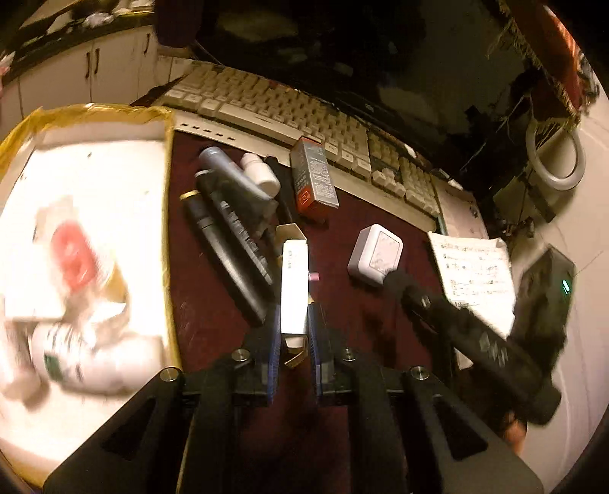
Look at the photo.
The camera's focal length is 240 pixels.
Operator: Edge to edge, how wide is the small box at (x=316, y=194) in cm?
Robot: roughly 3.5 cm
Operator: I need to know which of the small box at (x=316, y=194) and the keyboard is farther from the camera.
Robot: the keyboard
